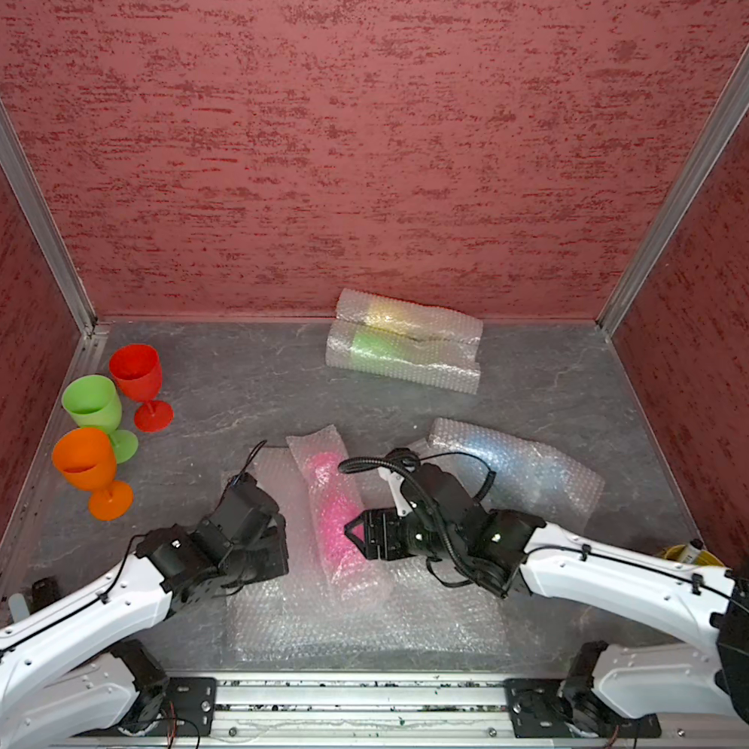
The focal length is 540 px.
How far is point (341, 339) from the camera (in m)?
1.09
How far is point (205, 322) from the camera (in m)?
1.22
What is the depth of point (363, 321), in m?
1.14
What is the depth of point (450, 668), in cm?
79.3
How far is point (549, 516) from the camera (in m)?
0.93
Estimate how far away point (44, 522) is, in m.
0.94
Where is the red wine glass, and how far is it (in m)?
(137, 372), 0.920 m
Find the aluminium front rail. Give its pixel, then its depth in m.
(296, 706), 0.771 m
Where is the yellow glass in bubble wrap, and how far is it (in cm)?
(415, 321), 112.7 cm
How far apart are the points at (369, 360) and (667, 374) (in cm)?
58.5
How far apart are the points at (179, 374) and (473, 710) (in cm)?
79.3
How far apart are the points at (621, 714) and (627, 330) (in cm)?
82.9
